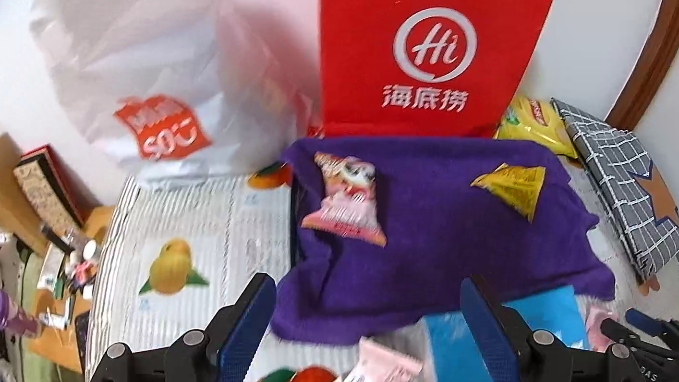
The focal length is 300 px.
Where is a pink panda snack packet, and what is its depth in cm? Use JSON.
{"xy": [347, 207], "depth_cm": 27.3}
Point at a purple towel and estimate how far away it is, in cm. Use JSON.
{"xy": [446, 229], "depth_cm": 30.9}
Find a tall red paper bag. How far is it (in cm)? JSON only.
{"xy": [430, 21], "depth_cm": 23.4}
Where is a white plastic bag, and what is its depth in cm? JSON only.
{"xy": [161, 73], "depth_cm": 17.3}
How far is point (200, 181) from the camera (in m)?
0.316
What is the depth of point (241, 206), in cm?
30.5
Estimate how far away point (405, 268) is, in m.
0.279
